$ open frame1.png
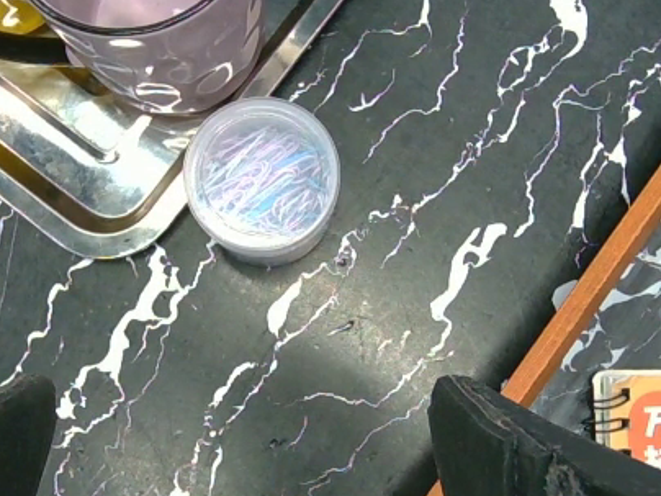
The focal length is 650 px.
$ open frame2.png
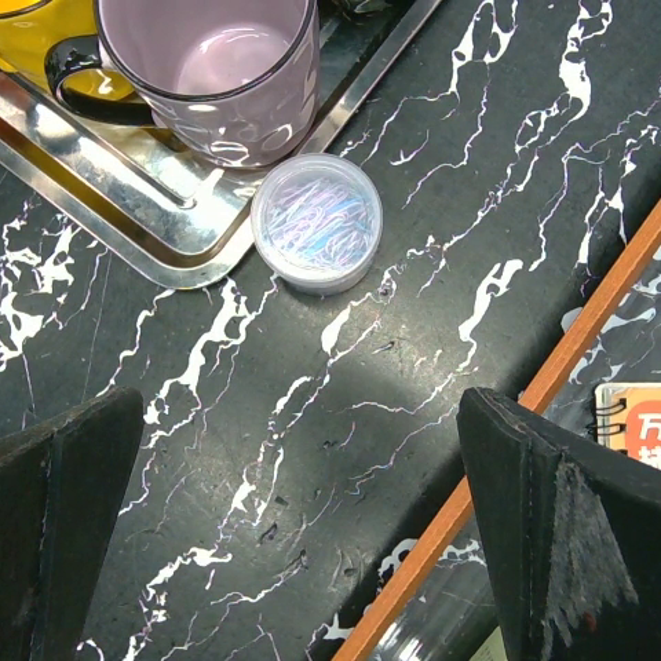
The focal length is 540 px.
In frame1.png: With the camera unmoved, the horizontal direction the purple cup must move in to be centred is right.
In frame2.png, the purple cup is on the left.
